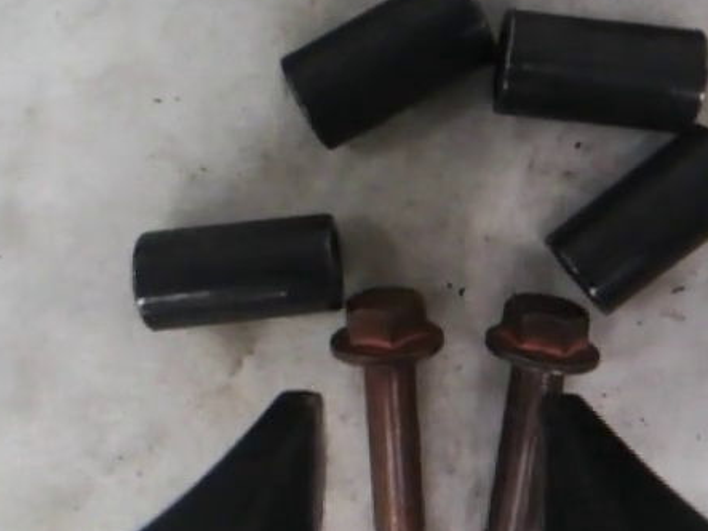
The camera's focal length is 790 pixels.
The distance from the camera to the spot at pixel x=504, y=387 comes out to 0.15m.
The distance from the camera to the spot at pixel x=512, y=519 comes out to 0.15m.
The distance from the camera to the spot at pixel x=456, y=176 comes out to 0.15m.
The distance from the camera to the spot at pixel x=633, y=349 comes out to 0.15m.
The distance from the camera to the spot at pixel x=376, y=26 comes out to 0.13m.
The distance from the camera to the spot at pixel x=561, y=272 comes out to 0.15m.
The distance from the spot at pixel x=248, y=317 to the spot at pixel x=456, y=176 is 0.05m.
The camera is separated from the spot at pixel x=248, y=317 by 0.14m.
